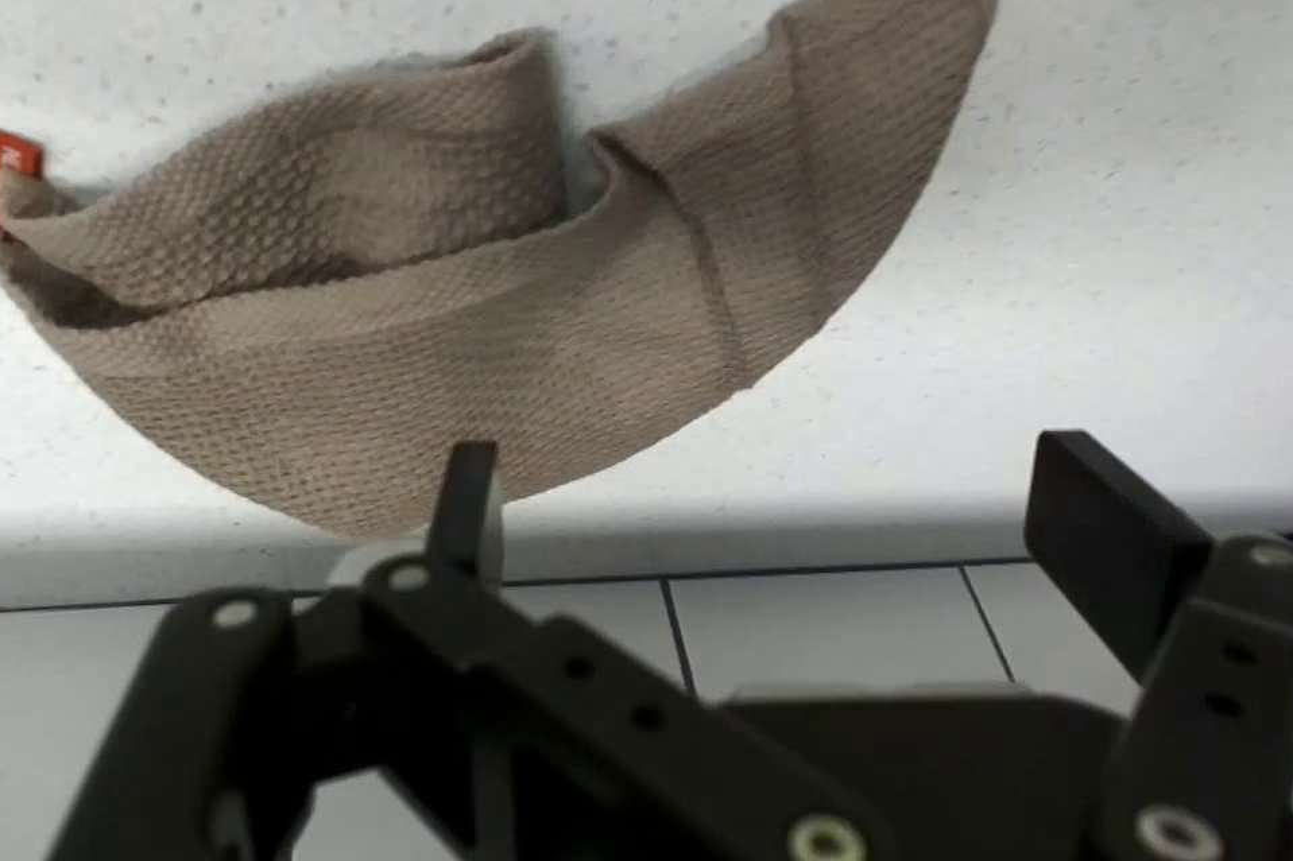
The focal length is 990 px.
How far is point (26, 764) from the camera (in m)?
0.397
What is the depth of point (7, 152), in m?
0.265
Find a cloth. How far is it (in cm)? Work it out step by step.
Pixel: (357, 391)
Opposite edges: (82, 379), (943, 149)
Span in the image = sqrt((943 - 82)**2 + (379 - 149)**2) = 891 px
True span ~ 27.7 cm
Distance = focal length * true span / span in the image = 990 * 27.7 / 891 = 30.8 cm
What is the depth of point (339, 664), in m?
0.111
